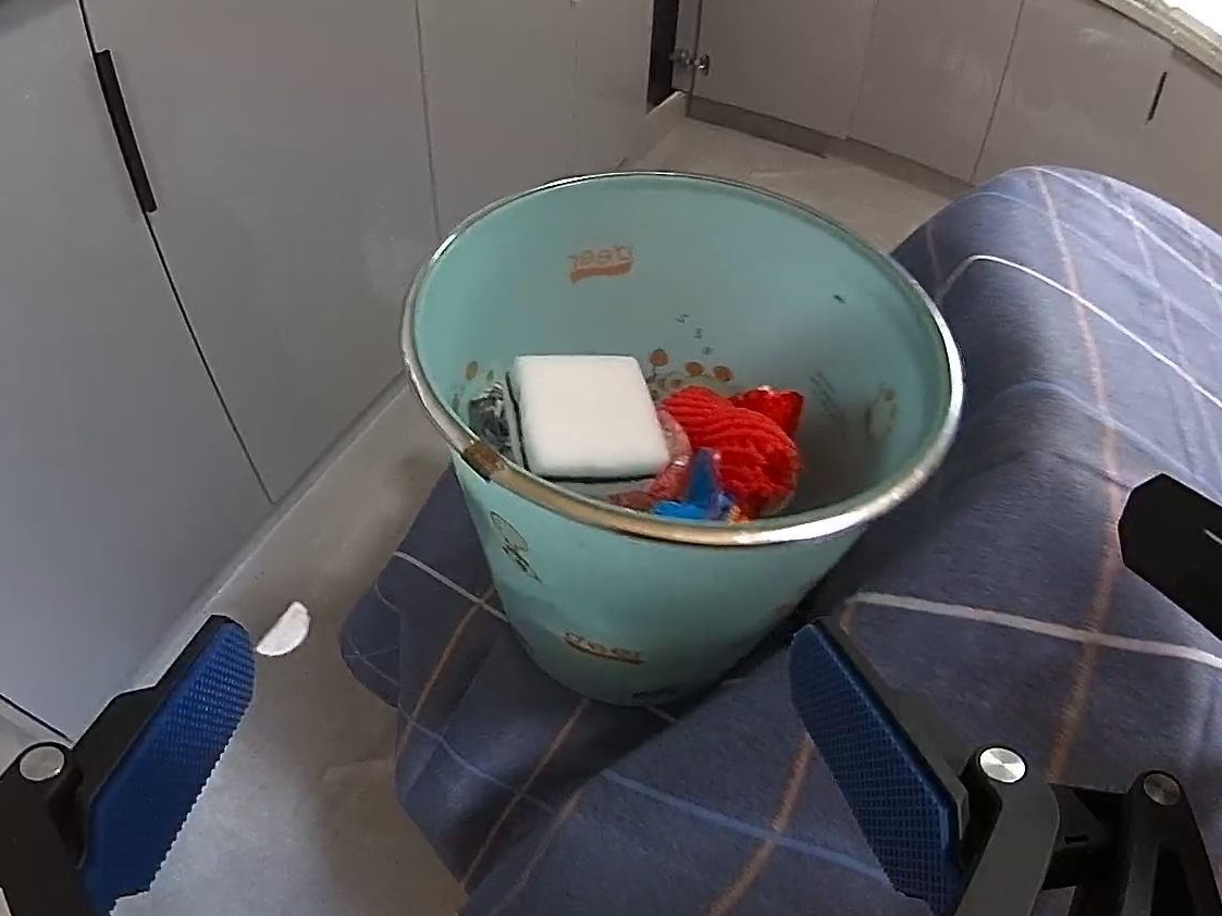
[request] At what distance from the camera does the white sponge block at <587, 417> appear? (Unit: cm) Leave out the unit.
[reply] 26.6
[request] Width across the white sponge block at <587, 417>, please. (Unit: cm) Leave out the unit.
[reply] 5.8
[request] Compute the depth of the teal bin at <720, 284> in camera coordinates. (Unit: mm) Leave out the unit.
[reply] 352
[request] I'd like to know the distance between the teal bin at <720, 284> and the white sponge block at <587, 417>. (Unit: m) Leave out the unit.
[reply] 0.143
